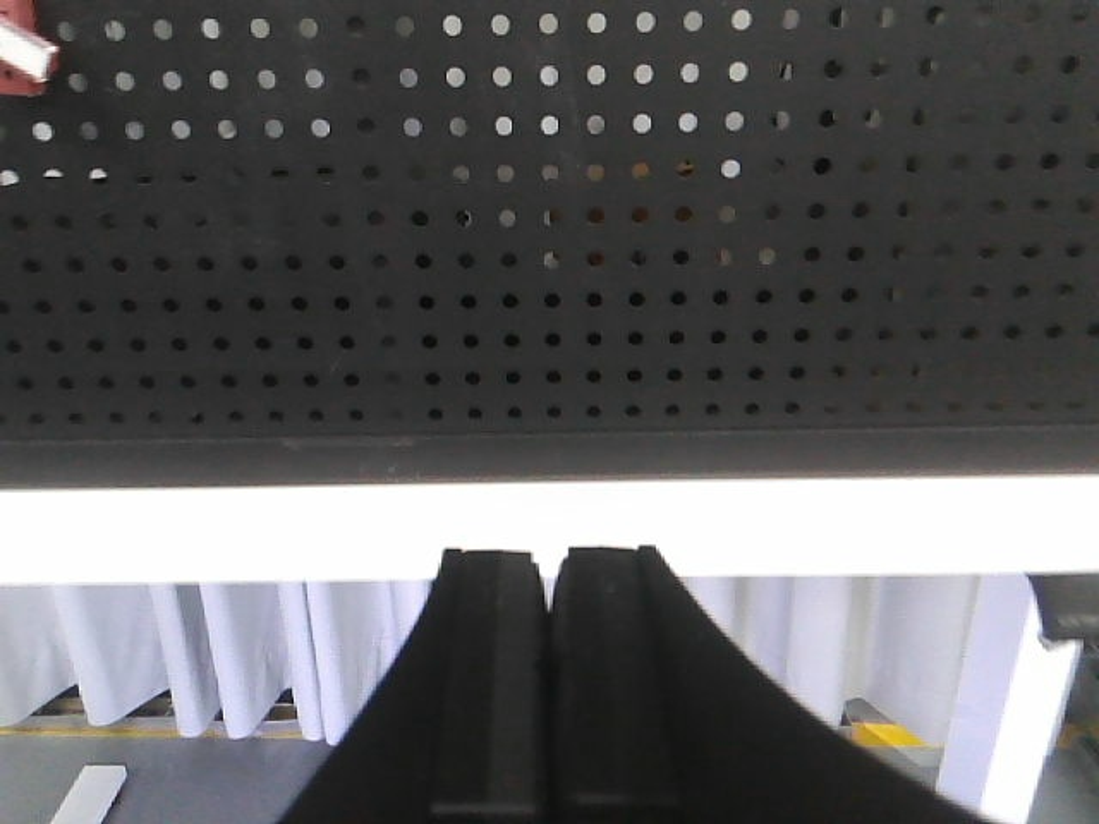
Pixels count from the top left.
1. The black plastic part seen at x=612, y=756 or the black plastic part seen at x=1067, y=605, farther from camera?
the black plastic part seen at x=1067, y=605
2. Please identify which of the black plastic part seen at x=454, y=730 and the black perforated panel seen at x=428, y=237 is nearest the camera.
the black plastic part
